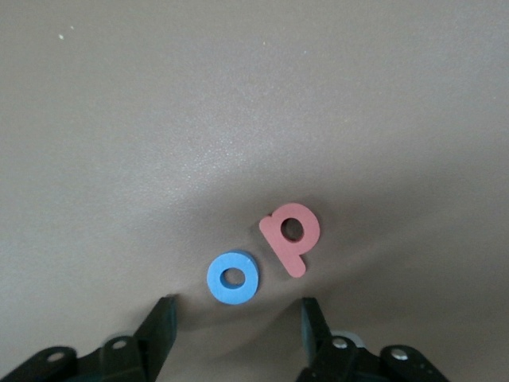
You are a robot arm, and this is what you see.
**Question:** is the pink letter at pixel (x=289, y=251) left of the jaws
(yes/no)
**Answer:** no

